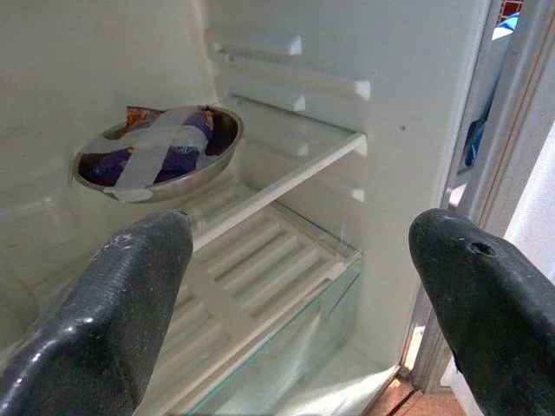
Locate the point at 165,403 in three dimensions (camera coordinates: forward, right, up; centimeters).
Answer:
(33.6, -11.2, -18.8)

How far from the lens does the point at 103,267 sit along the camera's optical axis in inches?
2.60

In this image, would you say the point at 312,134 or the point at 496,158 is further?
the point at 312,134

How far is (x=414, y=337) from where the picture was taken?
20.14 inches

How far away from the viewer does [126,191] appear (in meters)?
0.291

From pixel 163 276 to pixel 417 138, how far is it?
302 mm

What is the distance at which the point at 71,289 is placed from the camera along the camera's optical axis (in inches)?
2.45

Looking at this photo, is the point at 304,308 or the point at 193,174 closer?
the point at 193,174

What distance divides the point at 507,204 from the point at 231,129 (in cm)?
26.6

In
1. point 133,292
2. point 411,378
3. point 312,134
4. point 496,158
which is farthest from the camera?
point 411,378

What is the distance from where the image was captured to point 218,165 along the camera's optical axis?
0.317 metres

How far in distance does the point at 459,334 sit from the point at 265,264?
0.386 m

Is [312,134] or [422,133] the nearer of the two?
[422,133]

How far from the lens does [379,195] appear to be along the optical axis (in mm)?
401

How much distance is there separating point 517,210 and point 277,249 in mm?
276

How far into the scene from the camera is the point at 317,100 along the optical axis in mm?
388

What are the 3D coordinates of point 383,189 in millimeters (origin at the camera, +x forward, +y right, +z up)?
(391, 114, 21)

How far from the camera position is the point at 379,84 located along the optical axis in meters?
0.324

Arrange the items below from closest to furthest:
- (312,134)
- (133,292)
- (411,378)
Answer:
(133,292)
(312,134)
(411,378)

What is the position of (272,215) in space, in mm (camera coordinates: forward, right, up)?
(525, -13, -11)

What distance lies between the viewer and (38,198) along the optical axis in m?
0.298

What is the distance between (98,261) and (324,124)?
359 millimetres

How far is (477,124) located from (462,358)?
0.268m
